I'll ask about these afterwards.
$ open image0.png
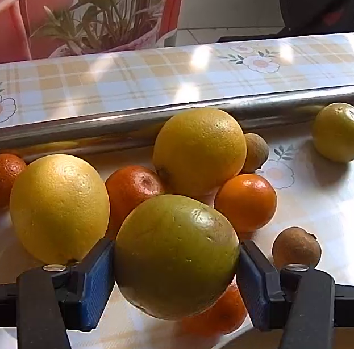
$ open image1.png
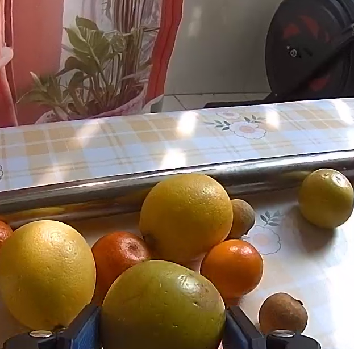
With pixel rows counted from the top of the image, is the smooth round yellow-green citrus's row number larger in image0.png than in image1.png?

no

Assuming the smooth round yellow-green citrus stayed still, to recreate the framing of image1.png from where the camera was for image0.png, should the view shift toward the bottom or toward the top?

toward the top

